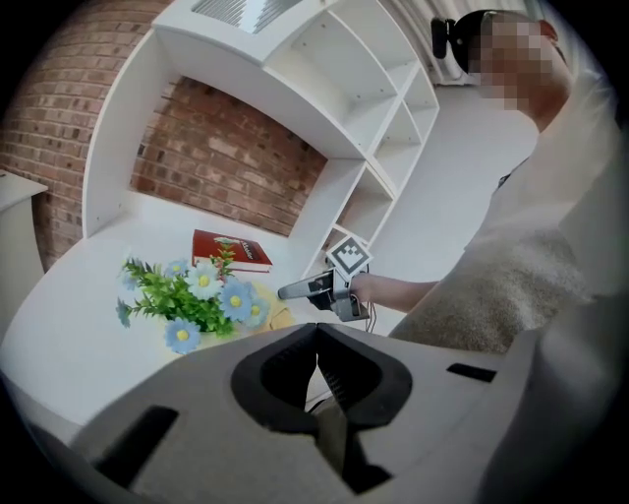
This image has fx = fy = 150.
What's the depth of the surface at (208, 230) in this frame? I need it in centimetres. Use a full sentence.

The range from the camera to the surface at (208, 230) is 50.1 cm.

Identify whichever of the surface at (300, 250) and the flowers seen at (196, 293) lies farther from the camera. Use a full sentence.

Comparing the surface at (300, 250) with the flowers seen at (196, 293), the object at greater depth is the surface at (300, 250).

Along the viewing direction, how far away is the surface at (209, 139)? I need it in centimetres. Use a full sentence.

Along the camera's viewing axis, the surface at (209, 139) is 41.0 cm out.

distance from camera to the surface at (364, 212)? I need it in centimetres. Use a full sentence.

The camera sees the surface at (364, 212) at a depth of 73.8 cm.

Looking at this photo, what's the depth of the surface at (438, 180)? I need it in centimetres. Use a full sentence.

The camera is separated from the surface at (438, 180) by 66.8 cm.

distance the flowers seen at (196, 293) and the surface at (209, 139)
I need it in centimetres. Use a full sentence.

The segment joining the flowers seen at (196, 293) and the surface at (209, 139) has a length of 61.2 cm.

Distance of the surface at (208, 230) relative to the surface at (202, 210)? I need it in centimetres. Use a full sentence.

The distance separating the surface at (202, 210) and the surface at (208, 230) is roughly 11.2 cm.

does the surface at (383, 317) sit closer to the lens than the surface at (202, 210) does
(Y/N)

N

